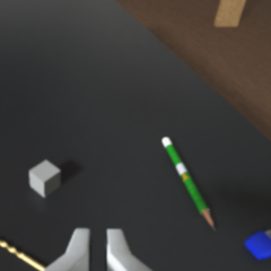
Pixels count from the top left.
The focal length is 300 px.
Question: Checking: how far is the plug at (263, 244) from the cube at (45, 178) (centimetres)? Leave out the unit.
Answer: 19.8

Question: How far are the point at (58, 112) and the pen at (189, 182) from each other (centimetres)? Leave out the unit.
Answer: 19.4

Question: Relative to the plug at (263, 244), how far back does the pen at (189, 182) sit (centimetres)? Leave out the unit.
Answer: 4.5

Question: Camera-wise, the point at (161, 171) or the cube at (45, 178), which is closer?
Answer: cube at (45, 178)

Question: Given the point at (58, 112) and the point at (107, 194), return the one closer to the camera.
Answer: point at (107, 194)

